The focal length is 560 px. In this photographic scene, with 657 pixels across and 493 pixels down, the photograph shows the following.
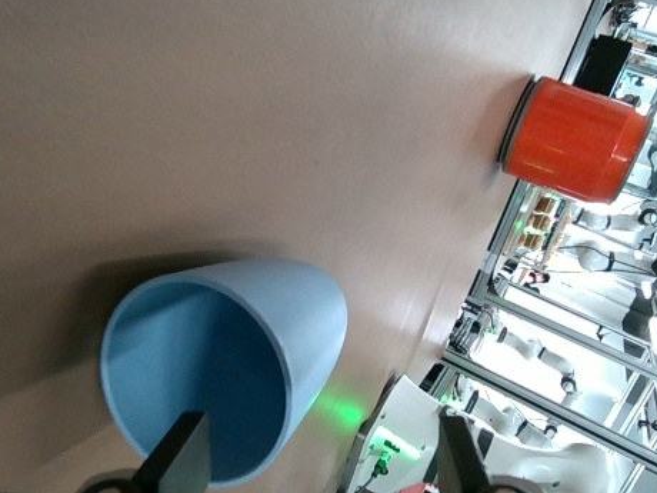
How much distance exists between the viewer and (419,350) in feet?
3.654

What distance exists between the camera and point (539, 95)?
91.5cm

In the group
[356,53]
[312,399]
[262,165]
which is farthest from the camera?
[356,53]

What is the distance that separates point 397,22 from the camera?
13.14 inches

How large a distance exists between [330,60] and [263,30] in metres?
0.066

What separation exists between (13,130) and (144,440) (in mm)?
125

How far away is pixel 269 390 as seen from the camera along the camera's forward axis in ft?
0.798

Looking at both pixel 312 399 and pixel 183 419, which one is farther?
pixel 312 399

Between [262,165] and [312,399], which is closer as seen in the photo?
[312,399]

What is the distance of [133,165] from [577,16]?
124.0cm

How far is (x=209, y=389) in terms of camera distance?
0.240m

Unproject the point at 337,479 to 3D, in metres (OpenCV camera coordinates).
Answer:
(0.015, 0.363, 0.859)

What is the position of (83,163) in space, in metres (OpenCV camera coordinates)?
(-0.073, -0.025, 0.169)

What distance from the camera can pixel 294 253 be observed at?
1.114ft

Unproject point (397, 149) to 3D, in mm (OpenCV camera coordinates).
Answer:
(56, -78, 439)

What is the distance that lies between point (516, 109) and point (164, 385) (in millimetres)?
857

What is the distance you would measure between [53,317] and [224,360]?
83 millimetres

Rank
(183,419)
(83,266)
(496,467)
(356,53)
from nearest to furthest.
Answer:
(183,419)
(83,266)
(356,53)
(496,467)

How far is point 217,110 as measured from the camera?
216mm

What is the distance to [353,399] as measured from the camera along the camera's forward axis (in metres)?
0.697

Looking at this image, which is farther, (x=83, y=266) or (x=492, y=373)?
(x=492, y=373)

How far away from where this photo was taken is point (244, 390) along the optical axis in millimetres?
243

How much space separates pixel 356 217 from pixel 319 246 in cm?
5.6
